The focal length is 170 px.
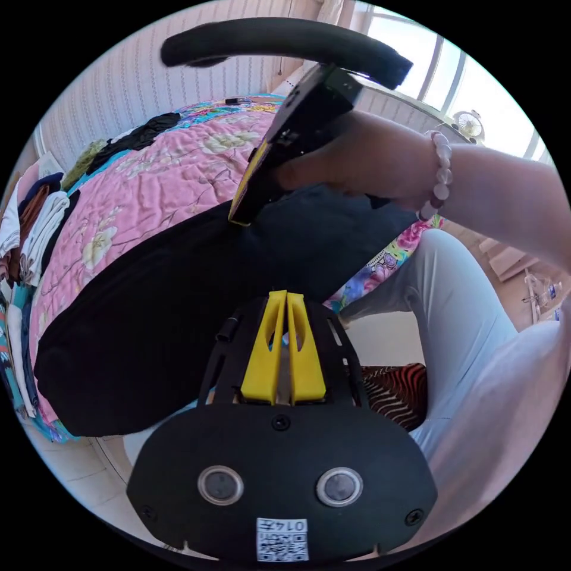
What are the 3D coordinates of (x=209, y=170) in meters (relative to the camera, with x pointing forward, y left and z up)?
(0.292, 0.177, 0.273)

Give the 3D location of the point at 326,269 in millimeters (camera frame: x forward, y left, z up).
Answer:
(234, -55, 33)

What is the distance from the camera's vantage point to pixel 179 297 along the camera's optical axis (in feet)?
0.601

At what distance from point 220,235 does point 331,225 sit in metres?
0.170

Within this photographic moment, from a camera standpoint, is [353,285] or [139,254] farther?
[353,285]

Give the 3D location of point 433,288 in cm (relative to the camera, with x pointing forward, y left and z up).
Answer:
(27.3, -30.7, 0.8)

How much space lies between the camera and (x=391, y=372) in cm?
29.0

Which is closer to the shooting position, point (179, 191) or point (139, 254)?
point (139, 254)

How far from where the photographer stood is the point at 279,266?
219mm

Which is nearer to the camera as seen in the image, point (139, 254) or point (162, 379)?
point (162, 379)

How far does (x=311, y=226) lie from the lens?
244mm

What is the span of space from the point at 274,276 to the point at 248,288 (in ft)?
0.120

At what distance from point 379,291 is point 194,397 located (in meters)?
0.538

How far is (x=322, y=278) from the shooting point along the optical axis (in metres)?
0.230

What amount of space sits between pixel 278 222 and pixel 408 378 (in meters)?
0.365

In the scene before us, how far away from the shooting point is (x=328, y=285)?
231mm

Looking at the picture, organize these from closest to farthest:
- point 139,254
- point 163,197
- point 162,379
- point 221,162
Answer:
point 162,379
point 139,254
point 163,197
point 221,162

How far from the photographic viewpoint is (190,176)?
28.3 cm

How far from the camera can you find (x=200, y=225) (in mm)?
219

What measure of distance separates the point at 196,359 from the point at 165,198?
0.306 metres

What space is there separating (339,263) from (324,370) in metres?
0.199

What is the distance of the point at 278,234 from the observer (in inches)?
9.12

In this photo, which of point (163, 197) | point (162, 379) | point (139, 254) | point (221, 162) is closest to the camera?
point (162, 379)
